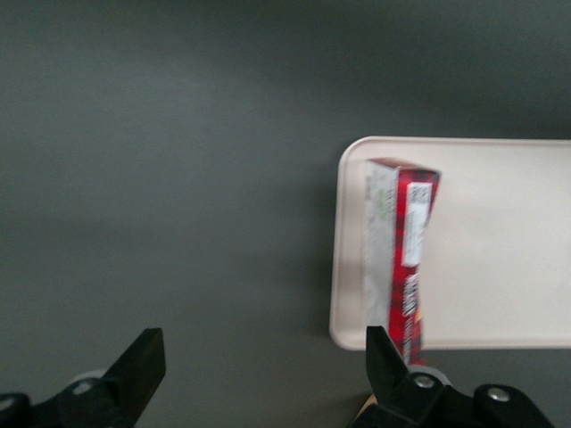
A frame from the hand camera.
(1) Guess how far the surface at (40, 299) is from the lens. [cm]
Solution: The surface at (40, 299) sits 42 cm from the camera.
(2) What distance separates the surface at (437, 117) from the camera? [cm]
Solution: The depth of the surface at (437, 117) is 39 cm.
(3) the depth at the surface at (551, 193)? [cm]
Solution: The estimated depth of the surface at (551, 193) from the camera is 41 cm.
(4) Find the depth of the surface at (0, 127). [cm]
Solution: The range from the camera to the surface at (0, 127) is 37 cm.
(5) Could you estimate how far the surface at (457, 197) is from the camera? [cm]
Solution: The estimated depth of the surface at (457, 197) from the camera is 41 cm.
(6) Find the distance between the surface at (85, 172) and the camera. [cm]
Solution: The surface at (85, 172) is at a depth of 39 cm.
